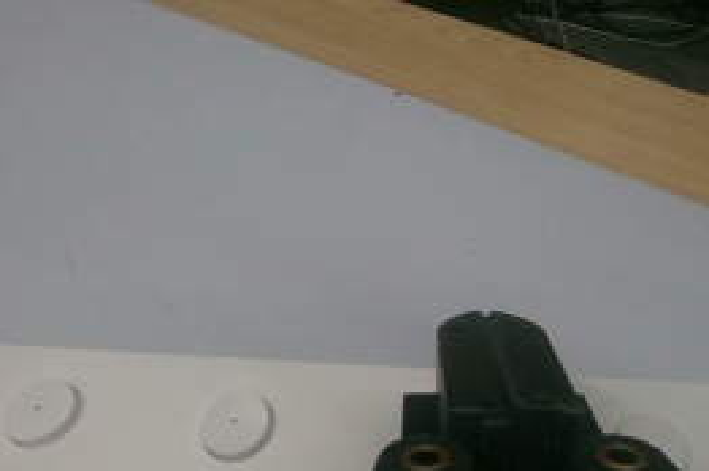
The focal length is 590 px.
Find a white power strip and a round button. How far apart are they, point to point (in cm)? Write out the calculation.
White power strip: at (52, 466), depth ≈ 11.7 cm
Round button: at (236, 420), depth ≈ 12.2 cm
Gap in the image plane ≈ 3.7 cm
Depth gap = 12.2 - 11.7 = 0.5 cm
Distance = √(gap in the image plane² + depth gap²) = √(3.7² + 0.5²) = 3.7 cm
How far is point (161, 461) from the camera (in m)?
0.118
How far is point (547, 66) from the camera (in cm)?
29.1
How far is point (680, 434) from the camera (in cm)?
11.9
